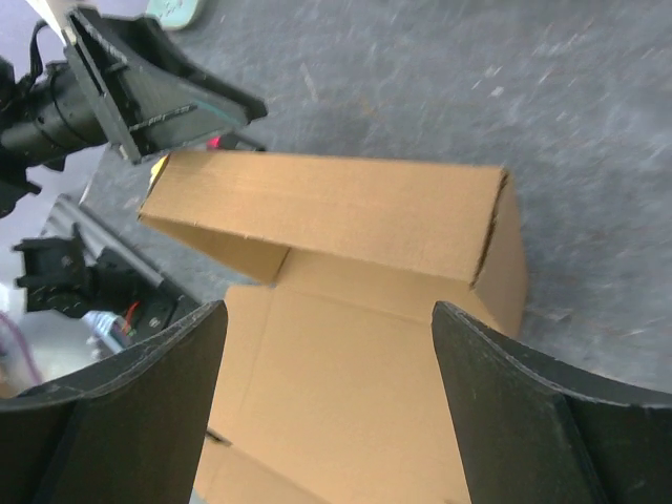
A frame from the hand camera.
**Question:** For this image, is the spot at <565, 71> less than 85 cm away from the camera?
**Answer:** yes

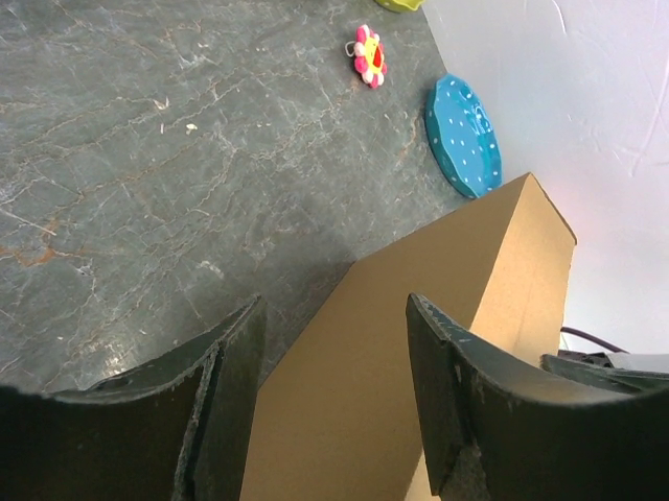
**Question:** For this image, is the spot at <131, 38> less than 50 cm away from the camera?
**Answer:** yes

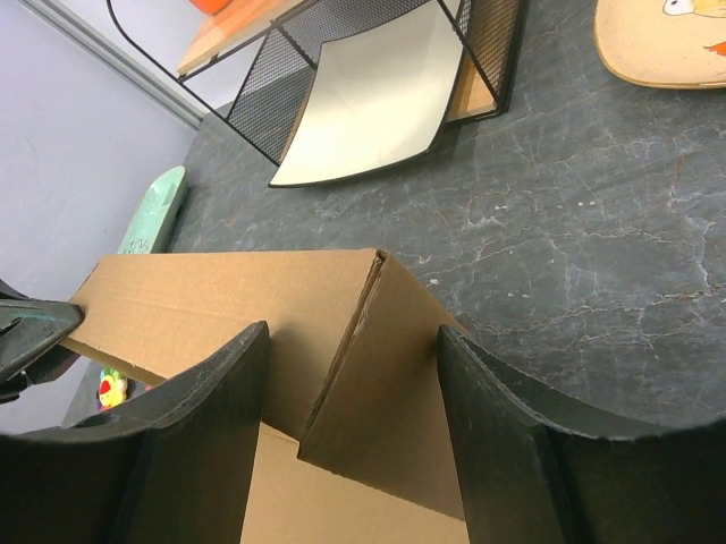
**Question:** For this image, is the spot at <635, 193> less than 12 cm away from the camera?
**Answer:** no

